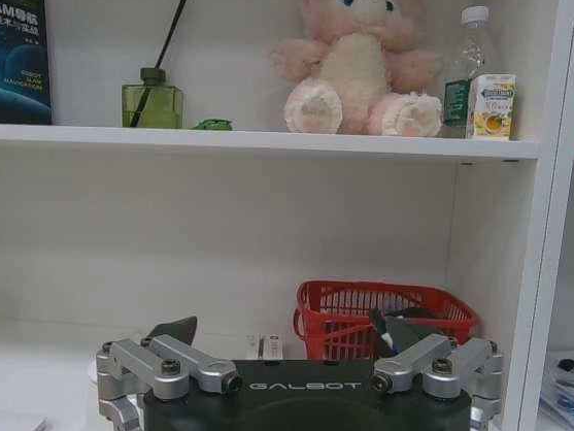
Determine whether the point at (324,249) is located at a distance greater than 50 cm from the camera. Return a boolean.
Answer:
True
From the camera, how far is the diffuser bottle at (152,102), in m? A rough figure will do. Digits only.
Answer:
0.67
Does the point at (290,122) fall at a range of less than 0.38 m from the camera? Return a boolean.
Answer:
False
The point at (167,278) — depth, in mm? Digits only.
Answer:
734
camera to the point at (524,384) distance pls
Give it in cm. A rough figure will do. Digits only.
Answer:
48
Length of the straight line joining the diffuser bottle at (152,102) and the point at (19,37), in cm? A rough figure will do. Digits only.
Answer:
24
